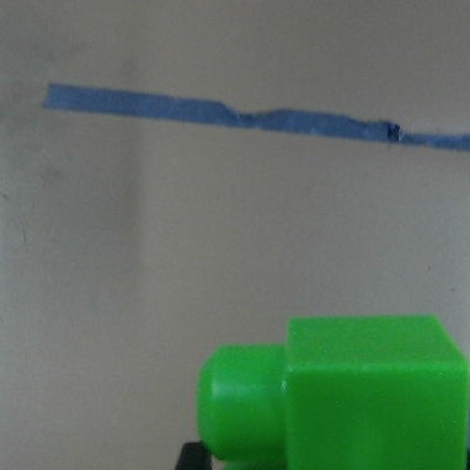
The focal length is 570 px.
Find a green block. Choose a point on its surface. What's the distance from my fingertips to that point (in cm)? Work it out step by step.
Where the fingertips would meet: pixel (321, 469), depth ≈ 16.0 cm
Green block: pixel (352, 410), depth ≈ 12.1 cm
Ahead = object depth - fingertip depth = 12.1 - 16.0 = -3.9 cm
Right of the fingertips ≈ 0.4 cm
Down from the fingertips ≈ -2.7 cm
Distance = √(ahead² + right² + down²) = √((-3.9)² + 0.4² + (-2.7)²) = 4.8 cm
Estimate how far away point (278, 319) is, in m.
0.268
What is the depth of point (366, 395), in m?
0.120
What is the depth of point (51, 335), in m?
0.259
